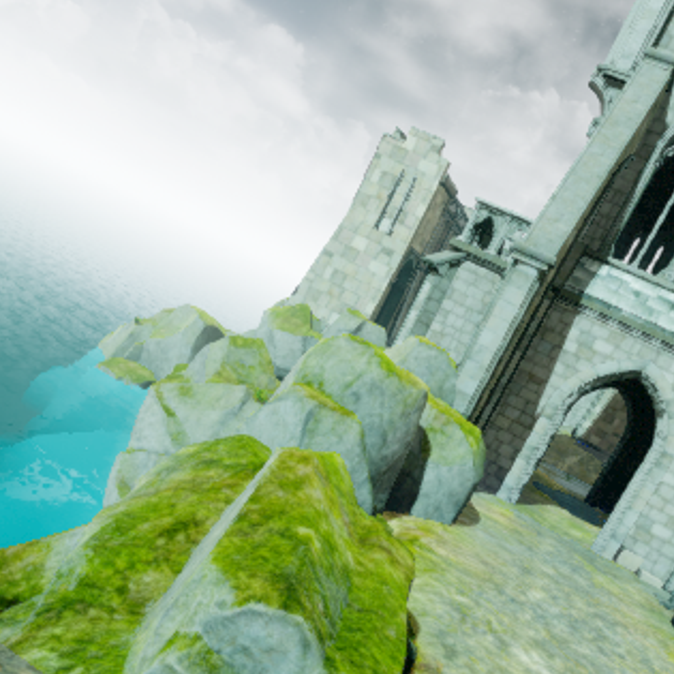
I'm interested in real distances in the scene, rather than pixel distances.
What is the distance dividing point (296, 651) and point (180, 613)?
0.93 m

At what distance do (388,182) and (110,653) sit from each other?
143 ft

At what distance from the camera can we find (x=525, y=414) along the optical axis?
19.1 m

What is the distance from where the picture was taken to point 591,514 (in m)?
26.0

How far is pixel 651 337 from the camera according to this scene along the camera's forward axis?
59.8 ft

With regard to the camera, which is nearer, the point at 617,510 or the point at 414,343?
the point at 414,343

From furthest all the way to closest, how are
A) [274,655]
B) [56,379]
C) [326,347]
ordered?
[56,379], [326,347], [274,655]

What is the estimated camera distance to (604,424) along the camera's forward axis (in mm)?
39663

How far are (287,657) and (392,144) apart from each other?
4460 cm

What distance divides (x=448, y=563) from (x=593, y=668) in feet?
8.93

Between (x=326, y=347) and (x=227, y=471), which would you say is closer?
(x=227, y=471)

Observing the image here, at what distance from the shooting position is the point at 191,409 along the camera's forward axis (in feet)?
83.6

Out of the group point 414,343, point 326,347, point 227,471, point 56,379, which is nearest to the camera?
point 227,471

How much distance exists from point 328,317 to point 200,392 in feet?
68.8

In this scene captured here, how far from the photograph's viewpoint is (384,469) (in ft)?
38.3

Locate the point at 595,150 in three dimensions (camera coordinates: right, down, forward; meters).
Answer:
(6.01, -4.14, 16.97)

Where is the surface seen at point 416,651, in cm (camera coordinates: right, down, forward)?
(86, 340, 692)

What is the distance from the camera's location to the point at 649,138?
64.4 feet

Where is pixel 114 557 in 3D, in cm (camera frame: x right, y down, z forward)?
(-219, 218, 644)

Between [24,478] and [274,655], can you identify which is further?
[24,478]

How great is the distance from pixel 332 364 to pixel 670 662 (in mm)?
7944

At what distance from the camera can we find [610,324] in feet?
61.2

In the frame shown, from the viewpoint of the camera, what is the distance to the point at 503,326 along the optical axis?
15.4 m
